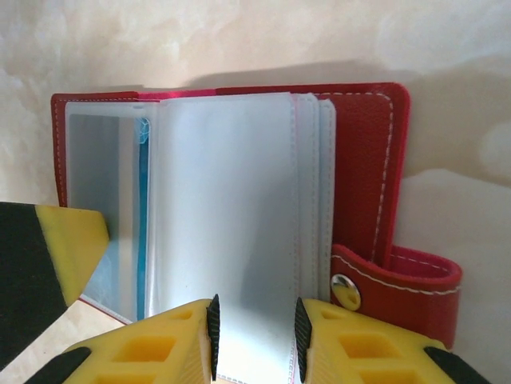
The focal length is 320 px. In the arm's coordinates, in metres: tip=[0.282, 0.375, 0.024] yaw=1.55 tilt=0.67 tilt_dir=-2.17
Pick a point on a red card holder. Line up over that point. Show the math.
Red card holder: pixel (407, 287)
Spot straight below the gripper: (268, 306)
Offset right in the picture ≈ 0.040 m
Offset up in the picture ≈ 0.016 m
Picture right, in the arm's axes = (cos(yaw), sin(yaw)) = (cos(1.55), sin(1.55)) = (0.021, 1.000)
Picture up, in the arm's axes = (-sin(yaw), cos(yaw)) = (-1.000, 0.021)
Move = offset right × picture right + offset up × picture up = 0.040 × (0.021, 1.000) + 0.016 × (-1.000, 0.021) = (-0.015, 0.040) m
Target = tip + move = (0.282, 0.375) + (-0.015, 0.040) = (0.267, 0.415) m
Length of the move = √((-0.015)² + 0.040²) = 0.043 m
Lined up before the move (within 0.02 m)? 0.043 ≥ 0.02, so no
